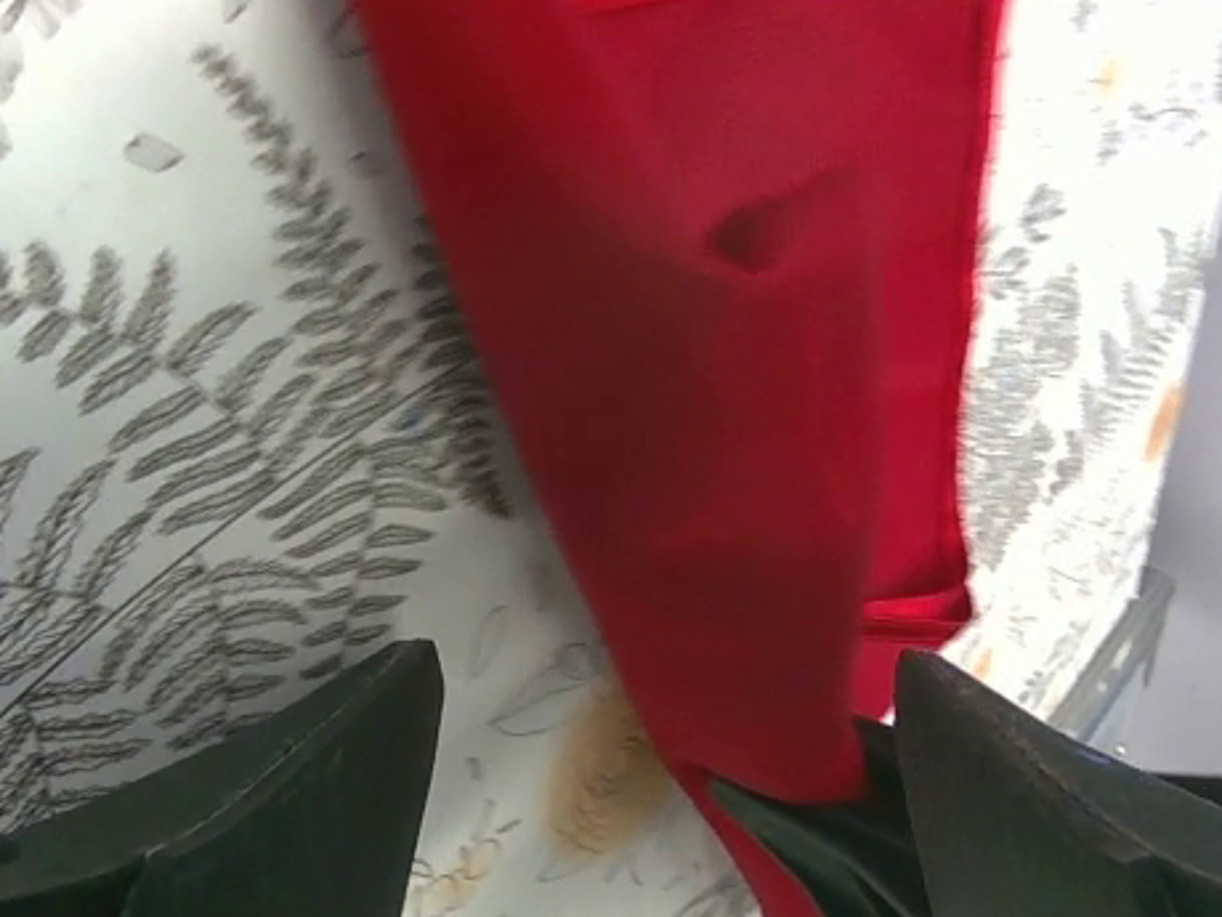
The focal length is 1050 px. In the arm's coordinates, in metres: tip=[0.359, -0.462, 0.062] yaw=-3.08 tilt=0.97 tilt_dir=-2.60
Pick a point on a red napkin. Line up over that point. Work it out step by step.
Red napkin: pixel (697, 115)
Where the gripper would land: (494, 593)
Error right in the picture ≈ 0.046 m
Error up in the picture ≈ 0.069 m
Picture right, in the arm's axes = (cos(yaw), sin(yaw)) = (cos(-3.08), sin(-3.08)) = (-0.998, -0.062)
Picture up, in the arm's axes = (-sin(yaw), cos(yaw)) = (0.062, -0.998)
Move = error right × picture right + error up × picture up = 0.046 × (-0.998, -0.062) + 0.069 × (0.062, -0.998) = (-0.042, -0.072) m
Goal = tip + move = (0.359, -0.462) + (-0.042, -0.072) = (0.317, -0.534) m
Distance to move = √((-0.042)² + (-0.072)²) = 0.083 m
Already lined up (within 0.02 m)? 0.083 ≥ 0.02, so no
